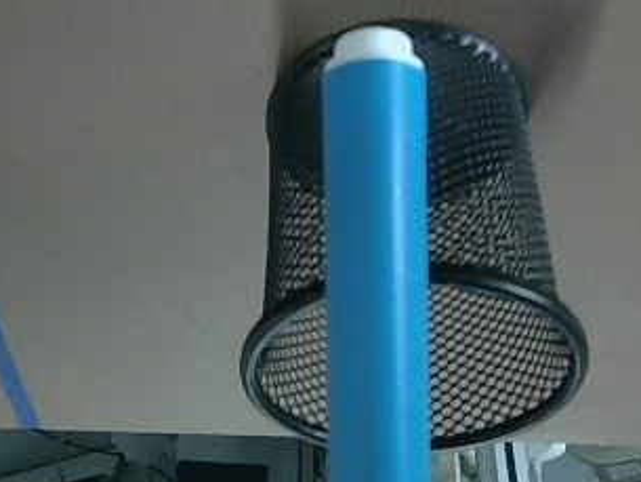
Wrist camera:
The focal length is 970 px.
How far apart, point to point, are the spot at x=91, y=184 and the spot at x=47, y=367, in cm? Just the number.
13.6
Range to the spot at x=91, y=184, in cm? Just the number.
36.3
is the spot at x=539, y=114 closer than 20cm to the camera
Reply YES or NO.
NO.
